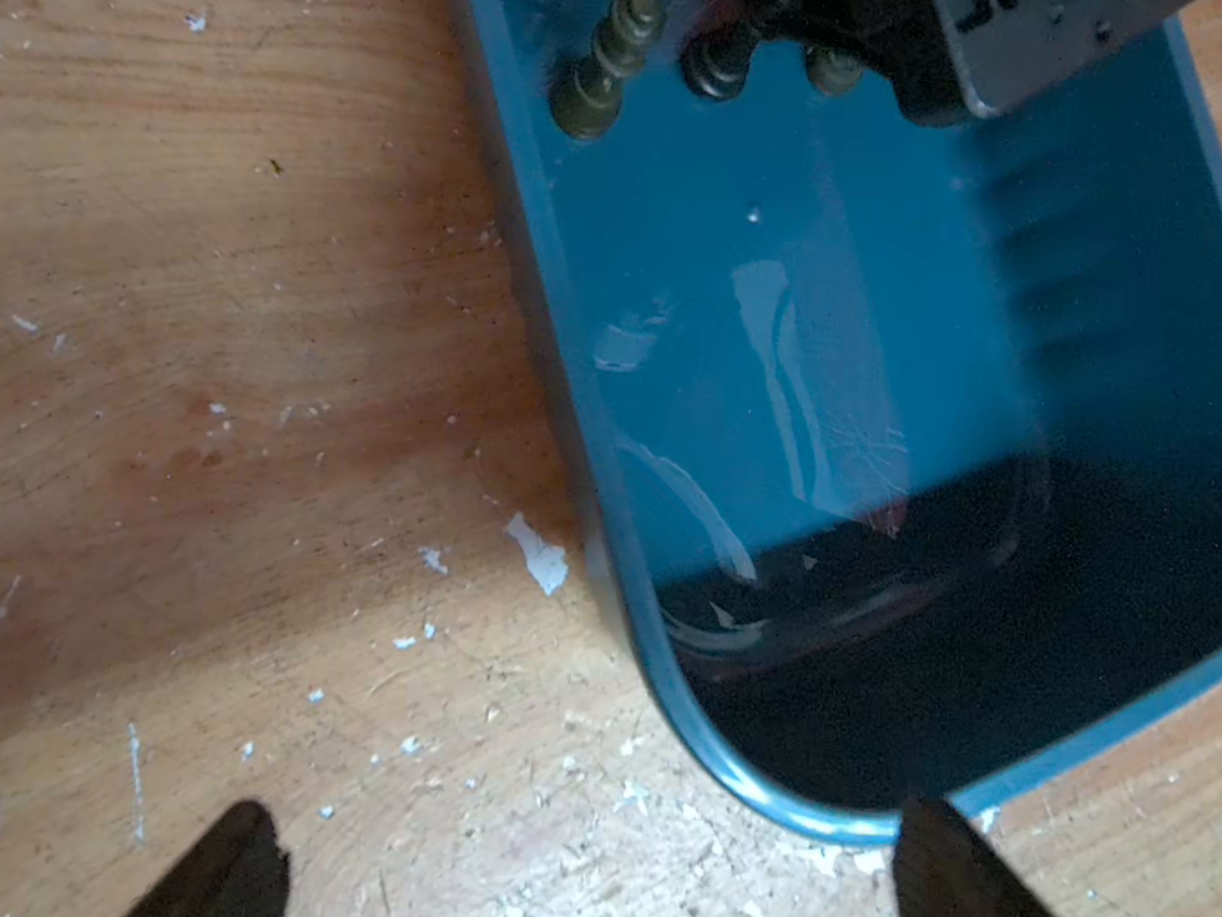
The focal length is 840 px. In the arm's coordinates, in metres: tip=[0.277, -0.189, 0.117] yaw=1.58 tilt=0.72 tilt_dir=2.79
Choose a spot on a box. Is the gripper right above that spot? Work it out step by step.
Box: at (923, 367)
Going straight down, the gripper lands at: (447, 693)
Gap right in the picture ≈ 0.132 m
Gap up in the picture ≈ 0.076 m
Picture right, in the arm's axes = (cos(yaw), sin(yaw)) = (cos(1.58), sin(1.58)) = (-0.009, 1.000)
Picture up, in the arm's axes = (-sin(yaw), cos(yaw)) = (-1.000, -0.009)
Move = gap right * picture right + gap up * picture up = 0.132 * (-0.009, 1.000) + 0.076 * (-1.000, -0.009) = (-0.077, 0.131) m
Target = tip + move = (0.277, -0.189) + (-0.077, 0.131) = (0.200, -0.058) m
Distance to move = sqrt((-0.077)^2 + 0.131^2) = 0.152 m
Lined up (within 0.02 m)? 0.152 >= 0.02, so no
